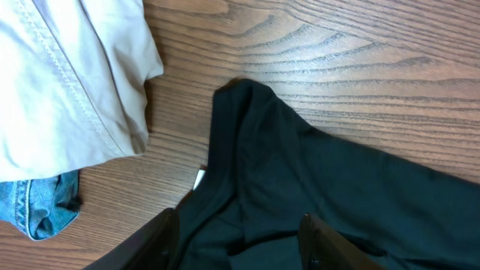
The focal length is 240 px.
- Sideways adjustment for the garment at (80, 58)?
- Compared with the fingertips, the garment at (80, 58) sits off to the side by 10.7 centimeters left.
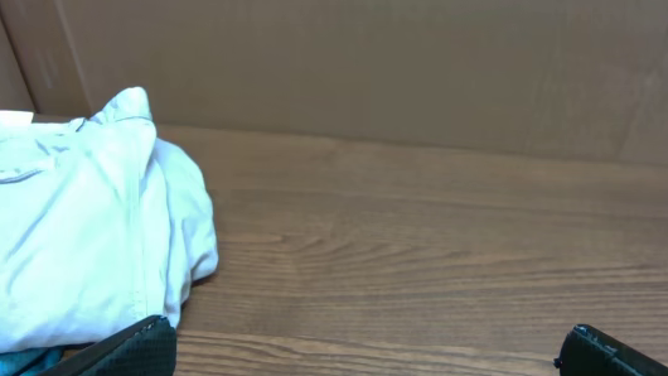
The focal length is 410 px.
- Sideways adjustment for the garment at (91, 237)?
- Compared with the fingertips, the garment at (91, 237) sits off to the side by 19.0 centimeters left.
